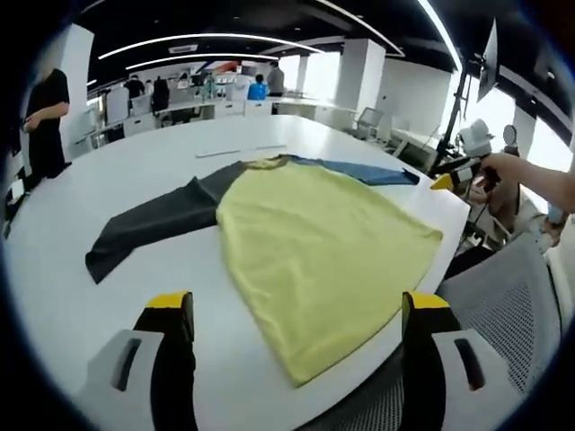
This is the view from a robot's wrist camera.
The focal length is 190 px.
**Question:** In this picture, how far from the camera is pixel (205, 115) (inches)? Digits only.
**Answer:** 89.1

**Question:** Along the viewing direction, how far away is pixel (358, 169) (inches)? Digits only.
**Answer:** 20.5

**Question:** Find the depth of pixel (145, 151). Give it in inches. Digits only.
**Answer:** 20.4

